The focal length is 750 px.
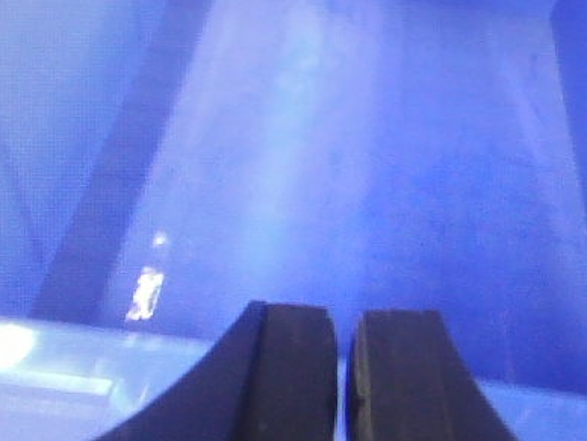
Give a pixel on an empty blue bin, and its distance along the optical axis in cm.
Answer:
(362, 153), 48.6 cm

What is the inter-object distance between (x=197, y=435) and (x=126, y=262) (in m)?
0.34

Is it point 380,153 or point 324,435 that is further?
point 380,153

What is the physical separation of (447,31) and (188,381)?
0.53 meters

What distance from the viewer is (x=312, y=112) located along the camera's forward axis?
1.663ft

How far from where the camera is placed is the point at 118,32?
0.47 metres

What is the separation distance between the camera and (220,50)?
540 millimetres

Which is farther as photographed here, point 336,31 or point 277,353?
point 336,31

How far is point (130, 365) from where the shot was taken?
19.9 centimetres

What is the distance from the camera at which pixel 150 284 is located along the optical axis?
0.41 m

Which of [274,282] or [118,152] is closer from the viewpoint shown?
[274,282]

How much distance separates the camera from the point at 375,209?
0.46 metres

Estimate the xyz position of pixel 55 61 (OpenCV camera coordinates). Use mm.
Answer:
(-120, -80, 379)

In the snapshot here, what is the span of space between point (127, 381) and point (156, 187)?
26.6cm

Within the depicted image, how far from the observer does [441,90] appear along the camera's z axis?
53.4cm

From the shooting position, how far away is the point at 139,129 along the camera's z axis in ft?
1.58

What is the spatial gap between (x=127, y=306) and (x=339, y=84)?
0.745 ft

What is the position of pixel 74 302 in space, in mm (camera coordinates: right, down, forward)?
(-113, 42, 398)
